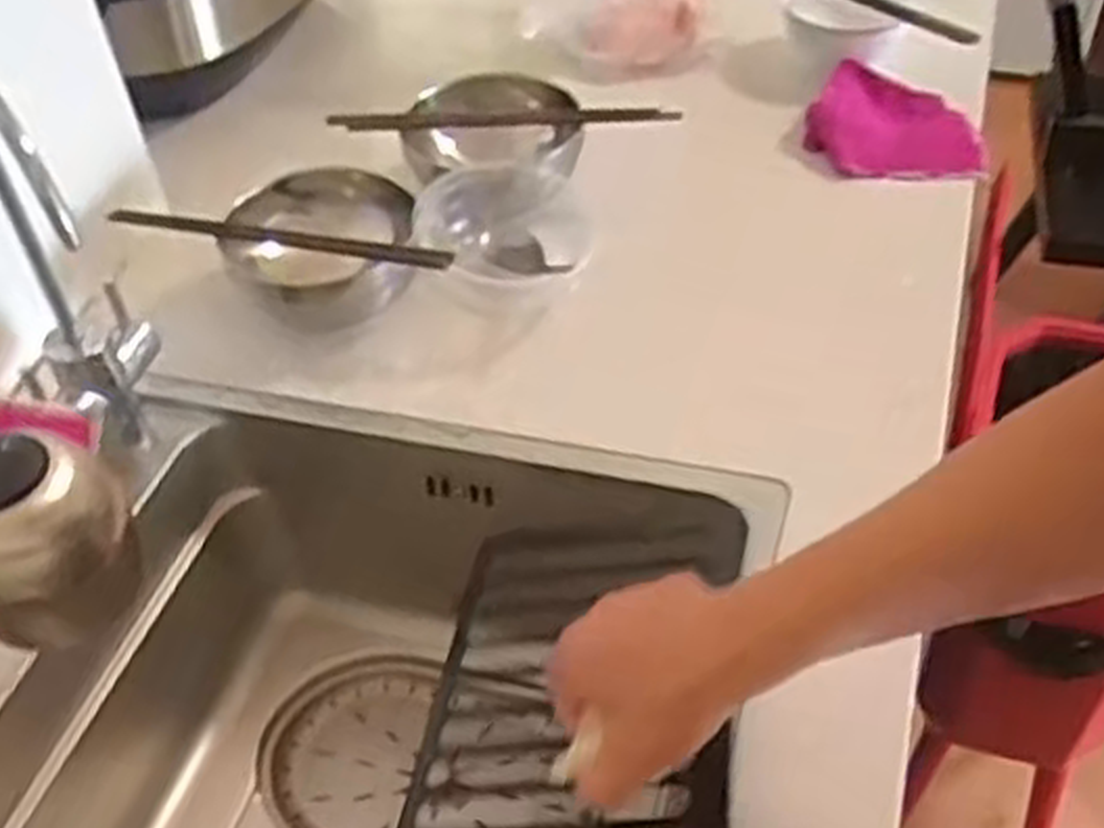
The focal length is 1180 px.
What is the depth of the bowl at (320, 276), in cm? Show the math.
Endpoints: (221, 243), (409, 242)
True size: about 12.9 cm
Size in the image = sqrt((409 - 221)^2 + (243 - 242)^2) = 188 px
Depth = focal length * true size / size in the image = 1180 * 12.9 / 188 = 81.0 cm
